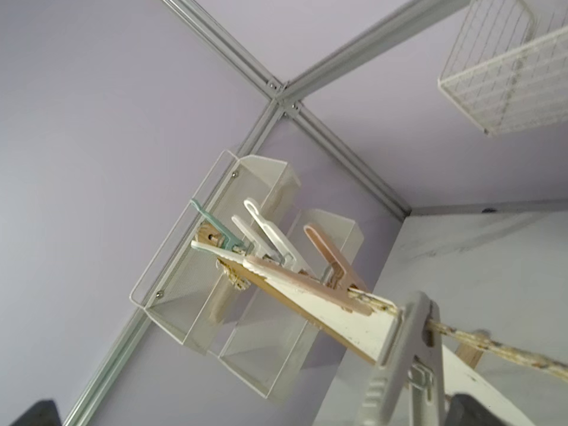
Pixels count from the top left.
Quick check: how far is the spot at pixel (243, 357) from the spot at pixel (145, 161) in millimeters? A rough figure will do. 397 mm.
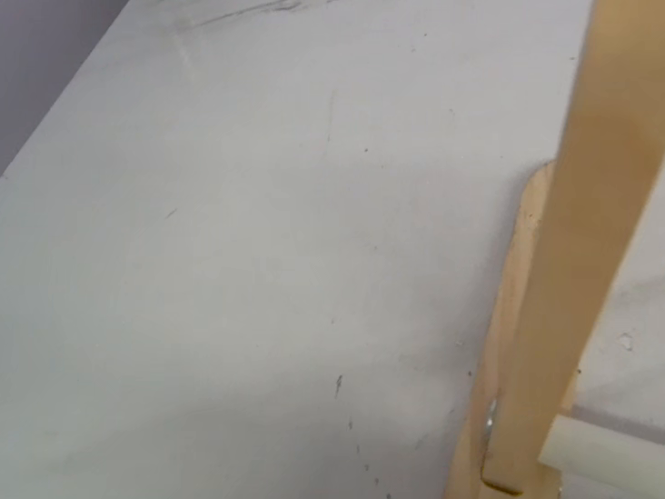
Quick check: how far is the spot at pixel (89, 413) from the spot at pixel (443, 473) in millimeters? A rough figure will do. 128 mm.
